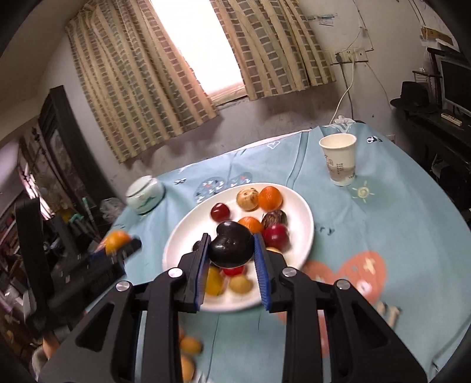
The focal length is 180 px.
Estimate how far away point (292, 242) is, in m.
0.252
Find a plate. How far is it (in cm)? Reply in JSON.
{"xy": [197, 222], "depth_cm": 36.5}
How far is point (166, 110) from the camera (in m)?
0.854
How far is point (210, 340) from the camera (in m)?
0.175
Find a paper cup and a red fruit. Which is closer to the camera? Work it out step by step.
Paper cup: at (341, 158), depth ~ 26.7 cm
Red fruit: at (220, 211), depth ~ 33.3 cm
Compare the depths: 26.7 < 33.3
Answer: paper cup
